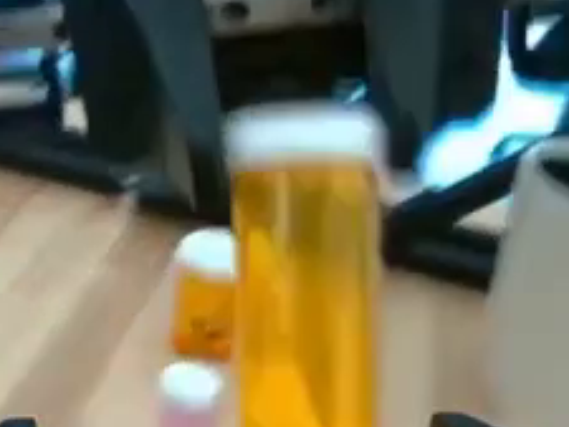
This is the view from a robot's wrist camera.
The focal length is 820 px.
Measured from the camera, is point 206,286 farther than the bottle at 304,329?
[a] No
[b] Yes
b
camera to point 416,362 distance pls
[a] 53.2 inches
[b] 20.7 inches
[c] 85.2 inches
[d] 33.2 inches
b
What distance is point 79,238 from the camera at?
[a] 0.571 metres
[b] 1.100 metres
a
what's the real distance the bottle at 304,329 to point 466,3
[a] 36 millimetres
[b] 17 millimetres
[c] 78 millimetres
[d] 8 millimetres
c
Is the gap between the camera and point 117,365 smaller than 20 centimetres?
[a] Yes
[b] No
b
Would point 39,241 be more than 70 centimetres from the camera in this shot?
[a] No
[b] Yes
a
